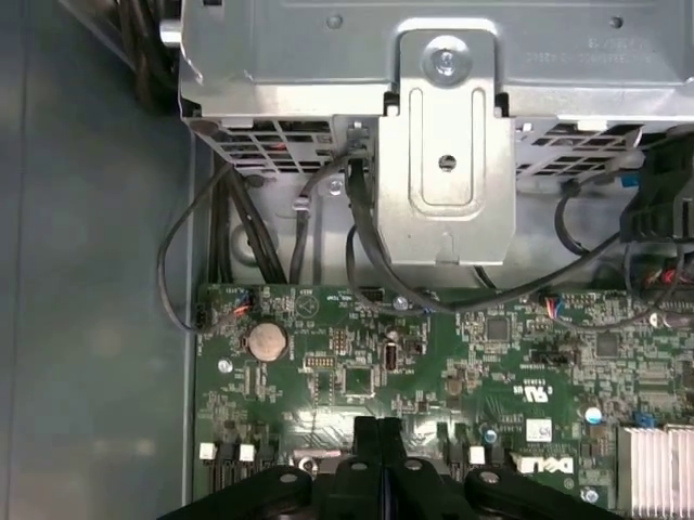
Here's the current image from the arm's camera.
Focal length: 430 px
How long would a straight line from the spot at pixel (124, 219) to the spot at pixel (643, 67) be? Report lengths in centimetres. 19.9
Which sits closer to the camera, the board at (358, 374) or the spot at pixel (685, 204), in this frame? spot at pixel (685, 204)
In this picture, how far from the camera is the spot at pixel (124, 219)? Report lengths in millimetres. 167
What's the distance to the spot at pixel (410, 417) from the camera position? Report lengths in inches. 9.0
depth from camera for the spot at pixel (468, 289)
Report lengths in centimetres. 23.0
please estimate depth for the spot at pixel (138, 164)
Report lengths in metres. 0.176
